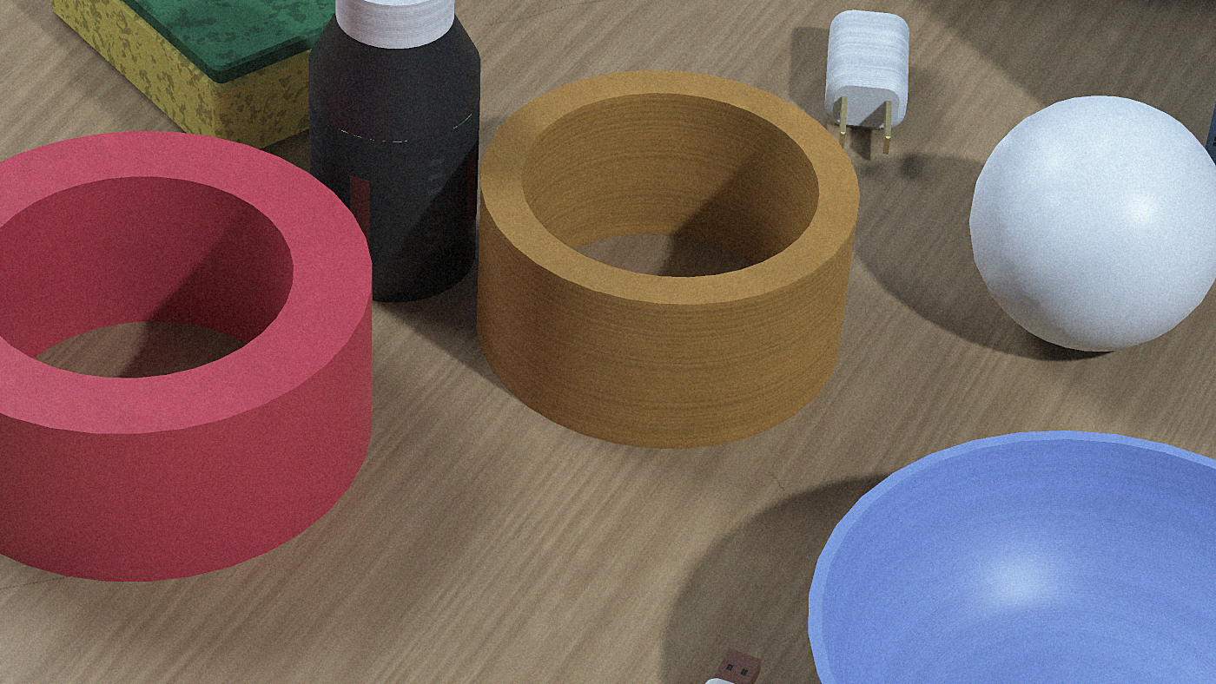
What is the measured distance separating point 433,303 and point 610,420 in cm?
7.0

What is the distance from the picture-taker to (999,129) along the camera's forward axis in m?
0.845

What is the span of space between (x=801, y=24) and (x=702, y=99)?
12.1 cm

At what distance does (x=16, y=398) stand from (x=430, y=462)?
111 millimetres

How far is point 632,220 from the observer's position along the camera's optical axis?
796 millimetres

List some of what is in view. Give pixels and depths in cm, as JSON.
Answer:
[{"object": "ball", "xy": [1097, 223], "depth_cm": 72.7}, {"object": "charger", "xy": [867, 72], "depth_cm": 83.1}]

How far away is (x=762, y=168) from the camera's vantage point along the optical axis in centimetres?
77.2

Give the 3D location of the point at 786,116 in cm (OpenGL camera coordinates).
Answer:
(4.7, 5.9, -76.3)

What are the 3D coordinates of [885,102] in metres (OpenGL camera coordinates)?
(0.079, 0.068, -0.832)

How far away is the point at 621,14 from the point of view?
0.879 meters

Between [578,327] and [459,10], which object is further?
[459,10]

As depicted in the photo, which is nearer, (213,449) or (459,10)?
(213,449)

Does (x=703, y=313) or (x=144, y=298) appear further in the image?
(x=144, y=298)

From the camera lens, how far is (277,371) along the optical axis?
26.67 inches

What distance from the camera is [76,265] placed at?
741 mm

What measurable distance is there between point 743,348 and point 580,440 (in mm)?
50

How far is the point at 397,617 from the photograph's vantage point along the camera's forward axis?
0.686 m

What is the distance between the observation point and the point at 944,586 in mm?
682
